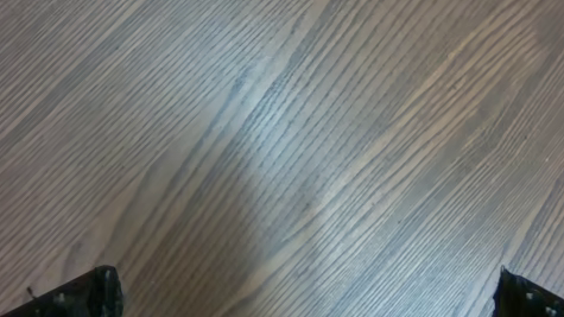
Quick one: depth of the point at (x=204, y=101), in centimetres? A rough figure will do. about 32 cm
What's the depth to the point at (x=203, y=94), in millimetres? about 320 mm
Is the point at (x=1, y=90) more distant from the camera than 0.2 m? yes
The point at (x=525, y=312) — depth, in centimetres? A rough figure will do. about 8 cm
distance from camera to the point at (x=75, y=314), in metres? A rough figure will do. about 0.08 m
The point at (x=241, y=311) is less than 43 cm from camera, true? yes
